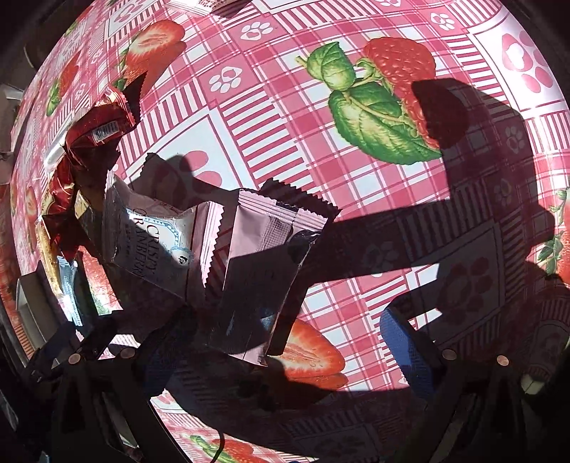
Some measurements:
Q: Please estimate how far the point at (285,195) lies from the limp pink packet located at (264,271).
A: 3.3 cm.
Q: Report the depth value at the point at (359,330).
A: 9.8 cm.
Q: Checking: how far is the point at (309,57) from my camera right now?
A: 7.3 cm.
